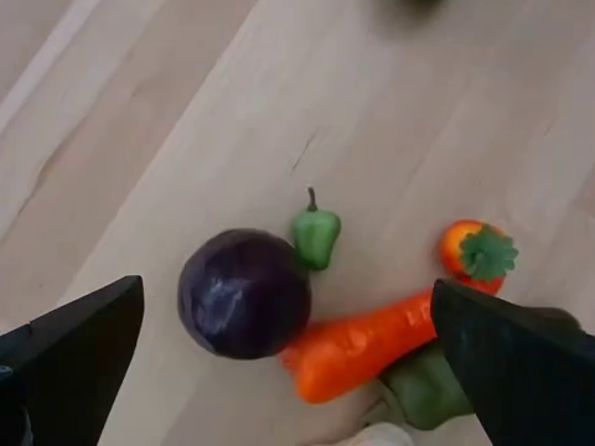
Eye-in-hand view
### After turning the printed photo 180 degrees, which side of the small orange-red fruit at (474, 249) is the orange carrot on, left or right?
right

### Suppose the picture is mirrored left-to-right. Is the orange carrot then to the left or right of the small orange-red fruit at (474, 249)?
right

